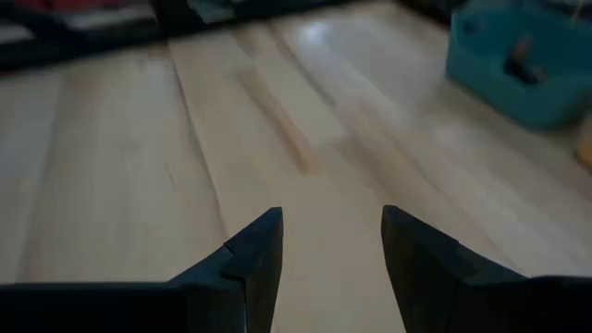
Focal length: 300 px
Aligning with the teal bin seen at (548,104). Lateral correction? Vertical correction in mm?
To aim the arm at the teal bin seen at (548,104), jog it 203 mm right and 16 mm up.
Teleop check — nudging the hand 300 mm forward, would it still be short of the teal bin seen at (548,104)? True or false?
false
